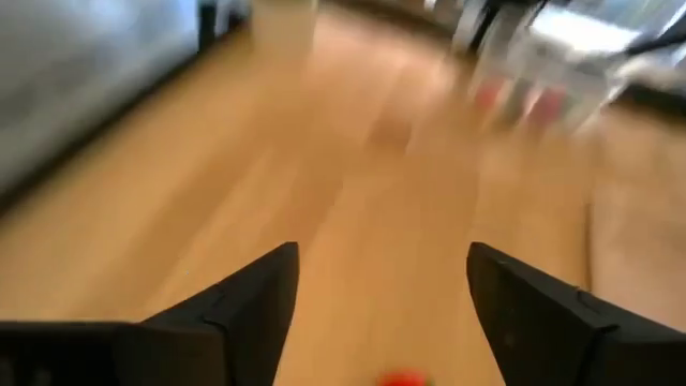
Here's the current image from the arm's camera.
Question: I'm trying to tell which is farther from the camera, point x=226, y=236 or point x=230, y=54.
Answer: point x=230, y=54

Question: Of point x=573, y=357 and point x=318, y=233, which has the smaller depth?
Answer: point x=573, y=357

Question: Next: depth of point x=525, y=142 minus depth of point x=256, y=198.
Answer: about 0.126 m

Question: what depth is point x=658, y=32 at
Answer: about 0.496 m

